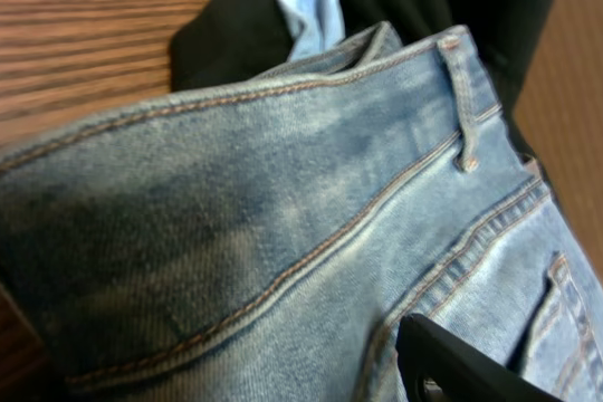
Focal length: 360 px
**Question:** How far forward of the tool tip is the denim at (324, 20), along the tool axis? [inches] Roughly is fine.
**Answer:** 4

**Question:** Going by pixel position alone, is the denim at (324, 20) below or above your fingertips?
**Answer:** Above.

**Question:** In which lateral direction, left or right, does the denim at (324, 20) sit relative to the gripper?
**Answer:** right

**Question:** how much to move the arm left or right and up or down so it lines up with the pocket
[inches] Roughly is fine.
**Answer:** right 4, then down 1

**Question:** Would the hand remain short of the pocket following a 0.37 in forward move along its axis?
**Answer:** Yes.

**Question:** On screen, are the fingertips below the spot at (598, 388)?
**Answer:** No.

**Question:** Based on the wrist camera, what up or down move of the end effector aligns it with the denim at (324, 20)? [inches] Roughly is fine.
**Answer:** up 3

